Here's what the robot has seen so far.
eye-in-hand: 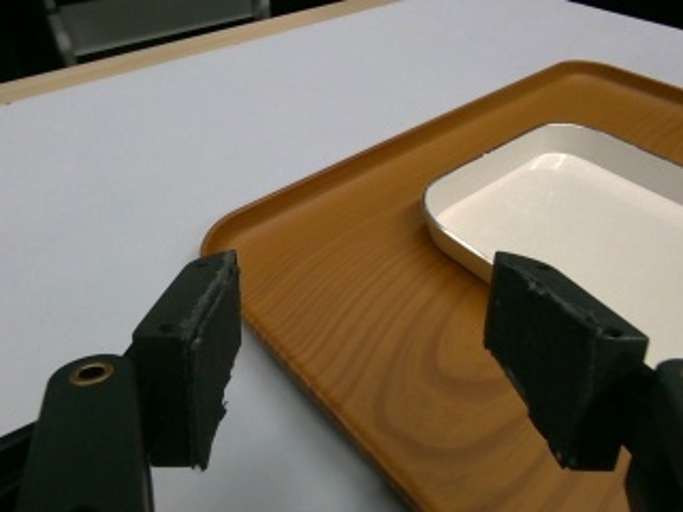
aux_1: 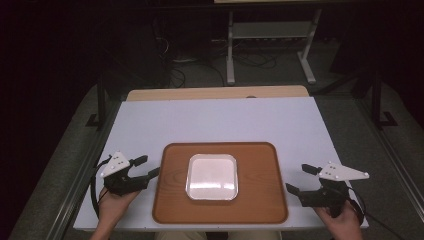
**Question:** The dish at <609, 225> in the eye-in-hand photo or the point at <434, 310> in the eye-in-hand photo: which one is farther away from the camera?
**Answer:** the dish at <609, 225> in the eye-in-hand photo

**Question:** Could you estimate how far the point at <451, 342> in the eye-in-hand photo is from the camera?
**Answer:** 0.197m

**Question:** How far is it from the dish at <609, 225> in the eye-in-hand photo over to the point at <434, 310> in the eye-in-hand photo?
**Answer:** 0.122m

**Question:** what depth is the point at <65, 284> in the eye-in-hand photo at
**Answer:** 0.216m

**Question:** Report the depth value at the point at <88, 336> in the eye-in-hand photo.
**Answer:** 0.197m

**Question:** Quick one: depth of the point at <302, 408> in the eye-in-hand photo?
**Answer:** 0.173m

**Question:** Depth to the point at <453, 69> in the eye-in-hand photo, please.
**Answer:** 0.413m

